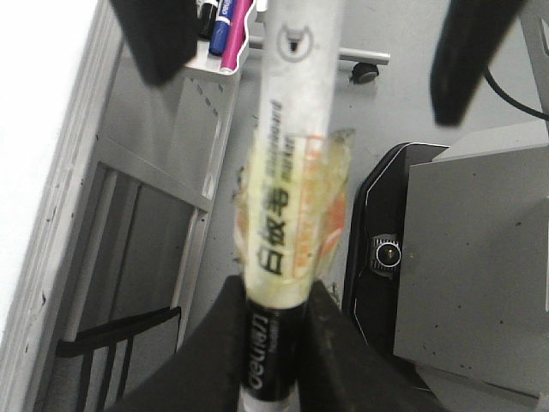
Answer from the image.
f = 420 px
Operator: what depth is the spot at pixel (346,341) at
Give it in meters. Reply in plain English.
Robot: Estimated at 0.082 m.
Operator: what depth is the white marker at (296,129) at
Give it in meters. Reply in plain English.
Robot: Estimated at 0.086 m.
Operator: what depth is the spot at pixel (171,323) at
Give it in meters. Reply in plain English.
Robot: Estimated at 0.575 m.
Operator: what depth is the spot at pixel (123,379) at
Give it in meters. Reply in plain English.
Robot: Estimated at 0.433 m.
